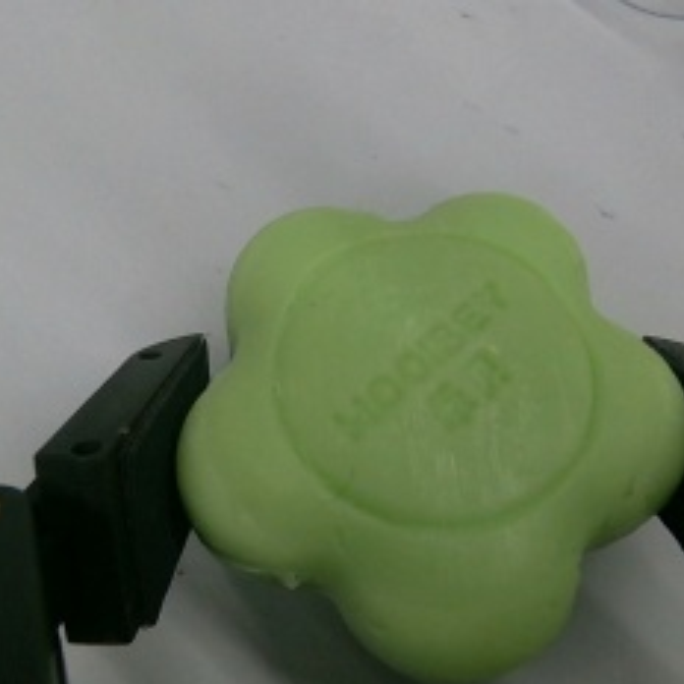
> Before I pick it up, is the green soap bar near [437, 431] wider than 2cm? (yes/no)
Yes.
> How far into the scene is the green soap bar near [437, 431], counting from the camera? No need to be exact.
~7cm.
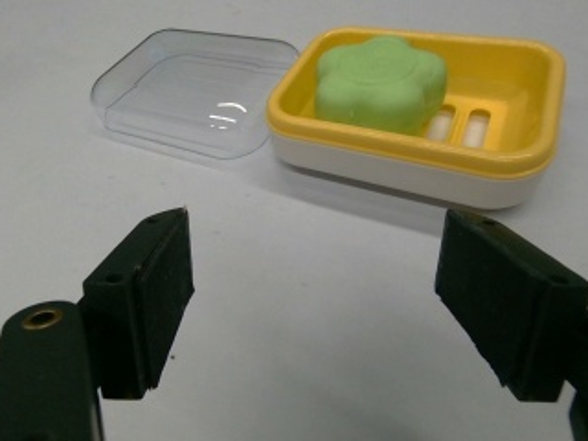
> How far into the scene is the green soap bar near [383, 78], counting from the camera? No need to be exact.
~18cm.
